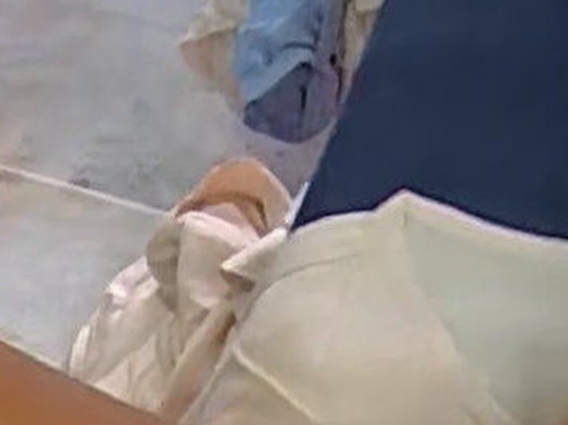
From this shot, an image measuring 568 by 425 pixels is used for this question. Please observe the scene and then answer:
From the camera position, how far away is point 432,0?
50.4 centimetres

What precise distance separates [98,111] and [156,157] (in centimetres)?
12.9

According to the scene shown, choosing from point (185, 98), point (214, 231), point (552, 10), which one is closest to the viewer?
point (552, 10)

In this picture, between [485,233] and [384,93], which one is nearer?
[485,233]

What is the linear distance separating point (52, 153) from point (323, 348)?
1255mm

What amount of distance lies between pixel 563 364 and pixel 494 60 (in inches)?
5.49

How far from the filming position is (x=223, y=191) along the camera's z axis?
73.5cm

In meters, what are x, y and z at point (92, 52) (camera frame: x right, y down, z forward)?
(-0.249, -0.209, 1.641)

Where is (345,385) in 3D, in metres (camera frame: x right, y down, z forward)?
(0.019, 0.054, 0.393)

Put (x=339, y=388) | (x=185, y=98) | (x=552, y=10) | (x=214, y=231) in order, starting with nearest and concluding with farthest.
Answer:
(x=339, y=388) → (x=552, y=10) → (x=214, y=231) → (x=185, y=98)

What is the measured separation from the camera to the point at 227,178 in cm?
72.8

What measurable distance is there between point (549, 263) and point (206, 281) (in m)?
0.276

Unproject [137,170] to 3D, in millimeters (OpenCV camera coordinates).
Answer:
(-177, -50, 1521)

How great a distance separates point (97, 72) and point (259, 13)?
489 millimetres

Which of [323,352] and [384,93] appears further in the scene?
[384,93]

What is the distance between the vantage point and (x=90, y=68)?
1.640 meters

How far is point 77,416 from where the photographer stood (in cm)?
31.1

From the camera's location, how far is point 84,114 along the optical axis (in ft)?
5.301

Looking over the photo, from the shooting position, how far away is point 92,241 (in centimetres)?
152.3

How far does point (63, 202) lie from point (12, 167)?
2.86 inches

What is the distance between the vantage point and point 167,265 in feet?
2.540

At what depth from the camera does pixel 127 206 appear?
150.4cm

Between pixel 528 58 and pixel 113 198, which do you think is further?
pixel 113 198
